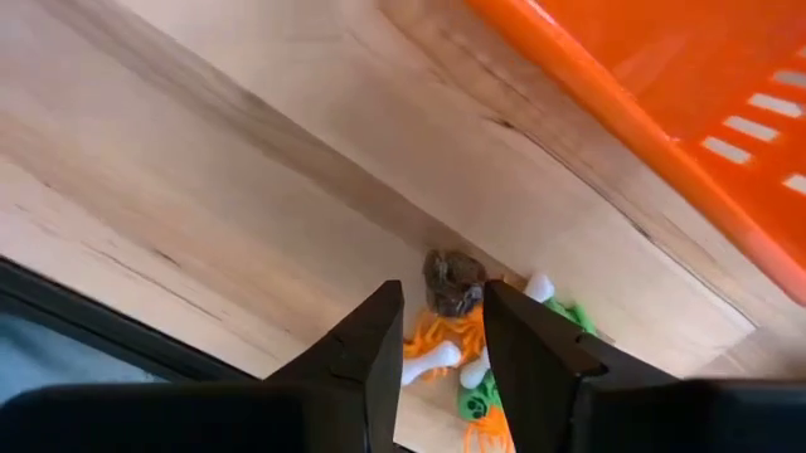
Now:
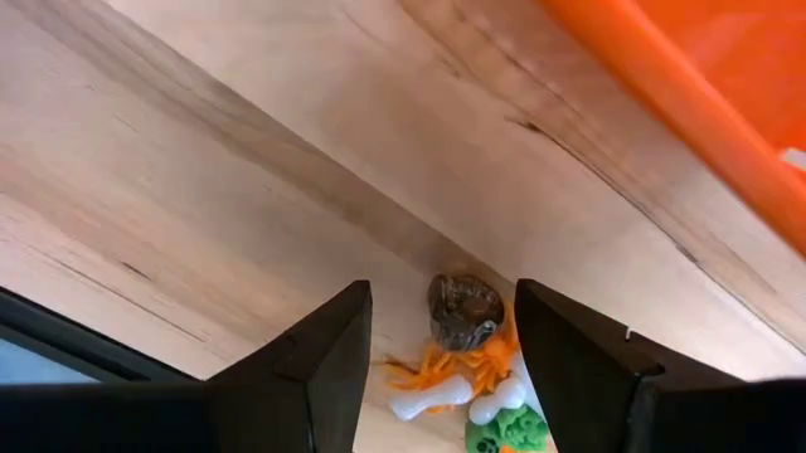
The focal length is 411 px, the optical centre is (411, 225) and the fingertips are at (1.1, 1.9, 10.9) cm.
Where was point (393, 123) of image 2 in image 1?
[392, 123]
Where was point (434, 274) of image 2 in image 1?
[427, 251]
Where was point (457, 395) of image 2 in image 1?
[448, 359]
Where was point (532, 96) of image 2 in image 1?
[505, 99]
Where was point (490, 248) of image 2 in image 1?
[475, 227]
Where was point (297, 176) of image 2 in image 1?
[311, 169]
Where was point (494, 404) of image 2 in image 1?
[481, 368]
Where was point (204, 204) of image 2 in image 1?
[229, 195]
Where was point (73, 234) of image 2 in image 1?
[112, 226]
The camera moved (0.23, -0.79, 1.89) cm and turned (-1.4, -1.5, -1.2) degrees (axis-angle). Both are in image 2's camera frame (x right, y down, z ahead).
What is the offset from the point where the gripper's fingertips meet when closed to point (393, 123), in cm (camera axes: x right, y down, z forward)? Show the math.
Match in image 1: (392, 123)
Lens distortion: small
With the camera's turn undone = (392, 123) rotated by (1.4, 1.5, 1.2) degrees = (405, 112)
Shift in x = 405 - 393 = 12 px
Pixels from centre = 405 - 411 = -6 px
Depth = (focal length * move right - pixels from centre * move ahead) / shift = (411 * 0.23 - (-6) * 1.89) / 12 = (94.53 - (-11.34)) / 12 = 105.87 / 12 = 8.8 cm
Right of the camera = (x - centre x) * depth / focal length = (393 - 411) * 8.8 / 411 = -0.4 cm
Down from the camera = (y - centre y) * depth / focal length = (123 - 225) * 8.8 / 411 = -2.2 cm
From the fingertips = (right, down, depth) - fingertips = (-0.4, -2.2, 8.8) - (1.1, 1.9, 10.9) = (-1.5, -4.1, -2.1) cm
Between the fingers? no
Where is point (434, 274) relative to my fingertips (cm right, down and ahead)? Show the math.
Match in image 1: (427, 251)
Lens distortion: small
With the camera's turn undone = (427, 251) rotated by (1.4, 1.5, 1.2) degrees = (437, 241)
Shift in y = 241 - 274 = -33 px
Pixels from centre = 241 - 225 = 16 px
Depth = (focal length * move down - pixels from centre * move ahead) / shift = (411 * (-0.79) - 16 * 1.89) / (-33) = (-324.69 - 30.24) / (-33) = -354.93 / (-33) = 10.8 cm
Right of the camera = (x - centre x) * depth / focal length = (434 - 411) * 10.8 / 411 = 0.6 cm
Down from the camera = (y - centre y) * depth / focal length = (274 - 225) * 10.8 / 411 = 1.3 cm
From the fingertips = (right, down, depth) - fingertips = (0.6, 1.3, 10.8) - (1.1, 1.9, 10.9) = (-0.5, -0.6, -0.1) cm
Between the fingers? yes
